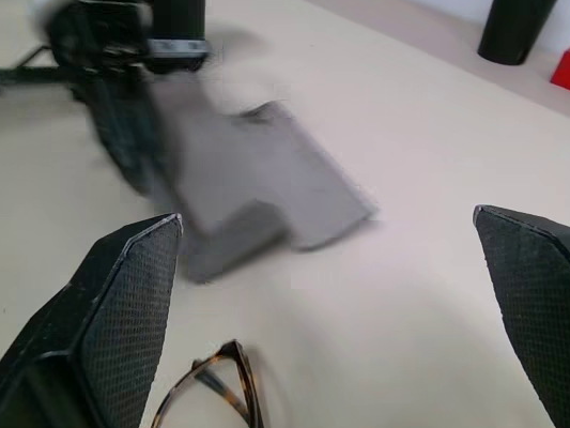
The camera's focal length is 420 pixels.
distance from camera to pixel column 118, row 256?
Approx. 0.072 m.
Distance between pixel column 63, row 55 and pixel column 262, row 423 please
Approx. 0.215 m.
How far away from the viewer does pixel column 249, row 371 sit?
Approx. 0.194 m.
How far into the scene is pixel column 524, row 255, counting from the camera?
Approx. 0.081 m.
